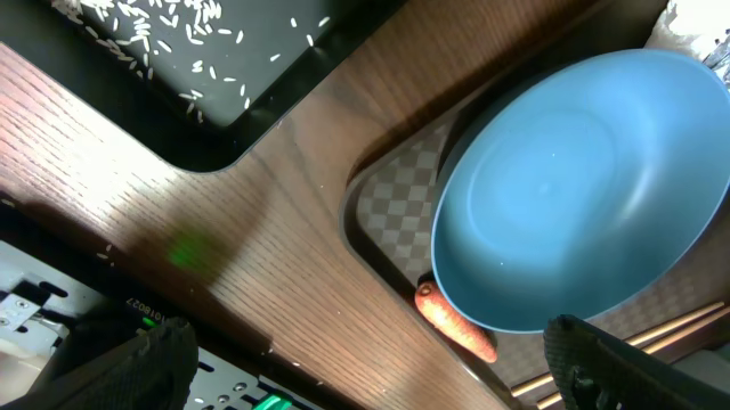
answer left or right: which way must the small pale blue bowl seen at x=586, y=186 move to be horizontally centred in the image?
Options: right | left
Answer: left
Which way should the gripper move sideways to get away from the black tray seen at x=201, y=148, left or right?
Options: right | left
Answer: right
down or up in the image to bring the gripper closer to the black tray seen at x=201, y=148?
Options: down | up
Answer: up
